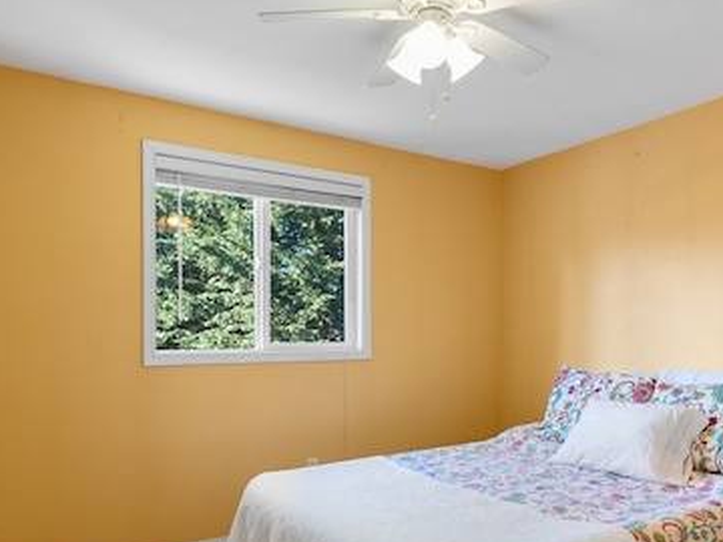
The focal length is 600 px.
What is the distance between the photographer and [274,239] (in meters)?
3.61

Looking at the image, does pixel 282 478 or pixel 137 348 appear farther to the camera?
pixel 137 348

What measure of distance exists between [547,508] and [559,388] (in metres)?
1.34

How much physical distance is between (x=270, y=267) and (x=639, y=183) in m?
2.18

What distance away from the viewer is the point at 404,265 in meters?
3.92

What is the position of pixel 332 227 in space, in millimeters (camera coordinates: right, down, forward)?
(-161, -256, 3807)

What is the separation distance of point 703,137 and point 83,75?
120 inches

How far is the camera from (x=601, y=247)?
3.52 meters

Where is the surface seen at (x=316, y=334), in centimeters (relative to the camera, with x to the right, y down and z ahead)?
(-26, 39, 369)

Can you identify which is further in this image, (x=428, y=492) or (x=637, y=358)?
(x=637, y=358)

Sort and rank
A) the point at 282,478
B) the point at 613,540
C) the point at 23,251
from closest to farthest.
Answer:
the point at 613,540 → the point at 282,478 → the point at 23,251

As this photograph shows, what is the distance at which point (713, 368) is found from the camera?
2.83 m

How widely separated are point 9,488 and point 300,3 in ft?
7.95

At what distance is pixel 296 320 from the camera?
3630mm

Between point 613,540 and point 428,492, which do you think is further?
point 428,492

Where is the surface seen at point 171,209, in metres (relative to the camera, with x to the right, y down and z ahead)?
(-0.97, -0.31, 3.35)

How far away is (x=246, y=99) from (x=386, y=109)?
2.34 feet

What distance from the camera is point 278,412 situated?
345 cm

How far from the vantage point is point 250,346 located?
3497mm

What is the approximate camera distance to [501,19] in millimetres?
2309

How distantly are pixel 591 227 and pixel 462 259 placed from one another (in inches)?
36.3

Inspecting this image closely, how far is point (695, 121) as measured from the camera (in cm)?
302

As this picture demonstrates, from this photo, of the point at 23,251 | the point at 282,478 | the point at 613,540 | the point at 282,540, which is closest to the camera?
the point at 613,540
